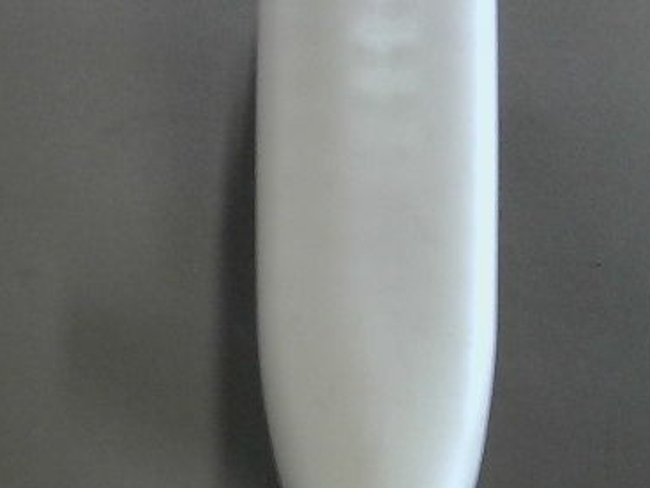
I wonder if the surface at 27,428 is further away from the camera than the surface at 398,138. True or false?
Answer:
True
Could you estimate how far the surface at 608,442 is from the camera (cm)? Reply in plain English.
Answer:
The estimated depth of the surface at 608,442 from the camera is 22.9 cm.
Depth estimate for the surface at 343,112, please. In cm, please. Reply in plain English.
Answer:
The camera's distance to the surface at 343,112 comes out to 14.9 cm.
Estimate how far the surface at 122,135 lies from the surface at 589,382 in the physical scene. In cm, please. Reply in plain English.
Answer:
The real-world distance between the surface at 589,382 and the surface at 122,135 is approximately 14.8 cm.
please estimate depth for the surface at 504,129
In cm, please. Reply in plain English.
Answer:
The distance from the camera to the surface at 504,129 is 23.3 cm.
I want to know how far the surface at 343,112 is from the surface at 608,442. In cm, please. Reply in plain English.
Answer:
Straight-line distance, the surface at 343,112 to the surface at 608,442: 13.6 cm.
Say whether the surface at 589,382 is located less than 12 cm from the camera that shot this. True or false?
Answer:
False
Range to the surface at 122,135 (cm)? Reply in plain English.
Answer:
The camera is separated from the surface at 122,135 by 23.0 cm.
